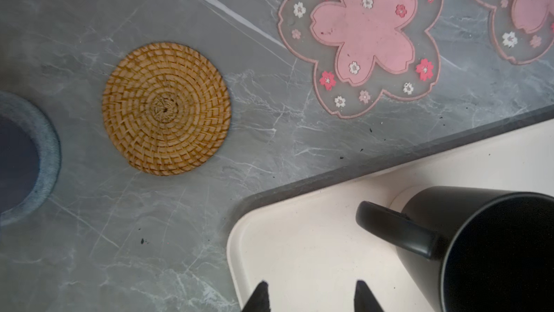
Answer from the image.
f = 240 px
The black mug and the handle at pixel (377, 219) differ in depth, and the closer of them is the handle.
